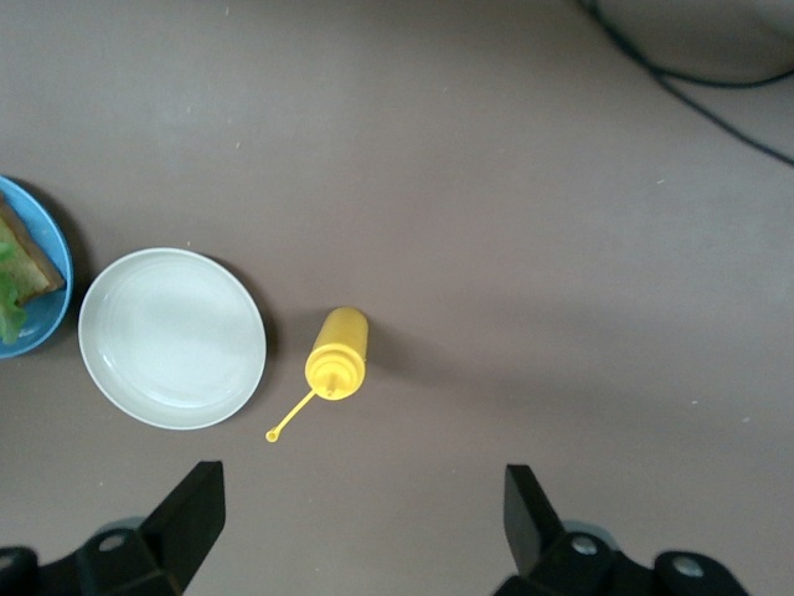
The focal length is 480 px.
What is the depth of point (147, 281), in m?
0.502
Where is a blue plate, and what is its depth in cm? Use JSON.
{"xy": [45, 311], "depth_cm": 50.9}
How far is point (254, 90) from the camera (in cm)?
47.1
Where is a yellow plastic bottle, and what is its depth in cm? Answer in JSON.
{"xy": [338, 359], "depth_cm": 37.5}
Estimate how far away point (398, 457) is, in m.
0.553
